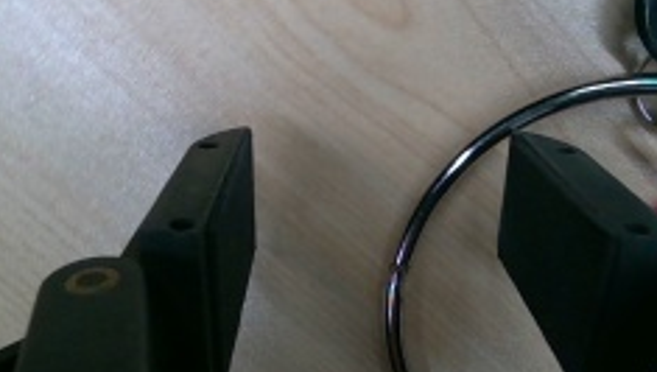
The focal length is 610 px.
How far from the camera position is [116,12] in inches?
4.33

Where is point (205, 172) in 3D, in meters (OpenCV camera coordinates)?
(-0.017, -0.002, 0.082)

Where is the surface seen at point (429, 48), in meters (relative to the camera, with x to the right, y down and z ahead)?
(0.018, -0.025, 0.110)

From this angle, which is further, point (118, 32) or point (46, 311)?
point (118, 32)

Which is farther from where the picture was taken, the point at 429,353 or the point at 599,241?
the point at 429,353

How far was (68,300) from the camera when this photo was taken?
0.06 metres

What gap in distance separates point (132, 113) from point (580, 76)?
83 millimetres

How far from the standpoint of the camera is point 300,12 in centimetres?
10.9

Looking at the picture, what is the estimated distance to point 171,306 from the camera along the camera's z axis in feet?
0.23

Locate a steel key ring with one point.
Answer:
(409, 241)

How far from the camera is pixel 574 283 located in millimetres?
76

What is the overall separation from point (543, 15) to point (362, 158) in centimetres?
4.2

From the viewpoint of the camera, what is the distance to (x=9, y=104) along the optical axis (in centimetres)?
11.5

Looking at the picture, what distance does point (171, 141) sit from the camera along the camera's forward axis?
115mm

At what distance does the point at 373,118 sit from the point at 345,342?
45 millimetres

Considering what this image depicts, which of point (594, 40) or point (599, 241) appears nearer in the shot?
point (599, 241)

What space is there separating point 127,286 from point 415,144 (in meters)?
0.06

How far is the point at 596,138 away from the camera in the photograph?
4.41 inches
